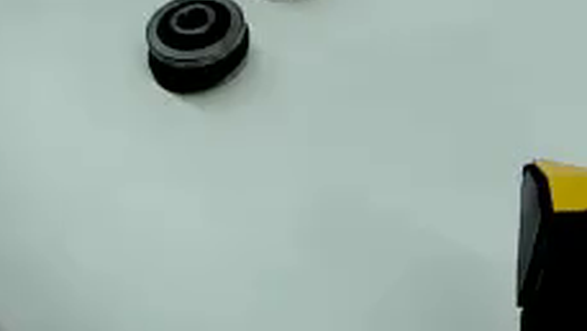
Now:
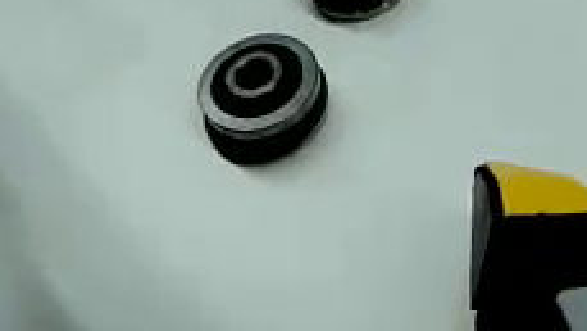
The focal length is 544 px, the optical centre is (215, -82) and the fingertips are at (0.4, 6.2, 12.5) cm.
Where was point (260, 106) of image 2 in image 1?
[194, 42]
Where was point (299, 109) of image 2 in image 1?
[225, 48]
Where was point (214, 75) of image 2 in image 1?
[161, 17]
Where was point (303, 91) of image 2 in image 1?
[230, 35]
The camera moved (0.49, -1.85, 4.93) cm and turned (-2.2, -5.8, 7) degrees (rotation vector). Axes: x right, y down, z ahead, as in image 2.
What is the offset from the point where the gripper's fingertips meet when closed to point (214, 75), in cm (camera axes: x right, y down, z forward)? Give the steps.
Match in image 1: (161, 17)
Lens distortion: small
Without the rotation = (161, 17) rotated by (2.2, 5.8, -7) degrees = (227, -2)
Shift in y = -2 − 75 = -77 px
Pixels from centre = -2 − (-82) = 80 px
Depth = (focal length × move down − pixels from centre × move ahead) ÷ shift = (544 × (-1.85) − 80 × 4.93) ÷ (-77) = (-1006.4 − 394.4) ÷ (-77) = -1400.8 ÷ (-77) = 18.2 cm
Right of the camera ≈ 0.0 cm
Down from the camera ≈ 5.4 cm
Offset = (right, down, depth) − fingertips = (0.0, 5.4, 18.2) − (0.4, 6.2, 12.5) = (-0.4, -0.8, 5.7) cm
Between the fingers? no
